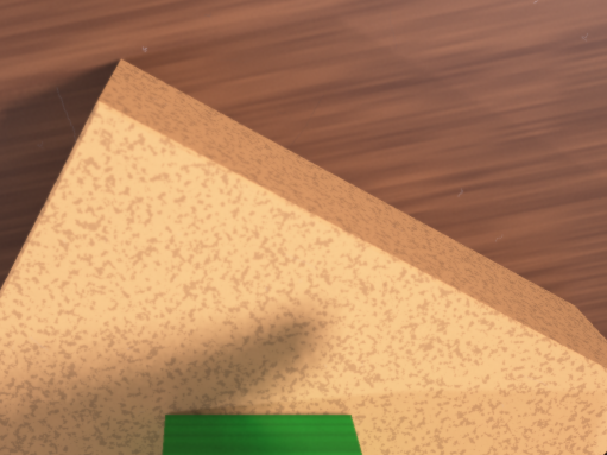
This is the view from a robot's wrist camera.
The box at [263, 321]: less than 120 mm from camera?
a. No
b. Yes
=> a
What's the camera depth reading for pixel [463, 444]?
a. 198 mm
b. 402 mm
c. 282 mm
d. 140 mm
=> a
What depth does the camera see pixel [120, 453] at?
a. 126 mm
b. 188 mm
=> b
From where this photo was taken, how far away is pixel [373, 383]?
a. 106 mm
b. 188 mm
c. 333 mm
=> b
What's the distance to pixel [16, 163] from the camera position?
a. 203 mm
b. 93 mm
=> a
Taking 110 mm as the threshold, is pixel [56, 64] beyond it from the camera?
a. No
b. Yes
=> b
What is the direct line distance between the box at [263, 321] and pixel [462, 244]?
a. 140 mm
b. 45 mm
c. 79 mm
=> c
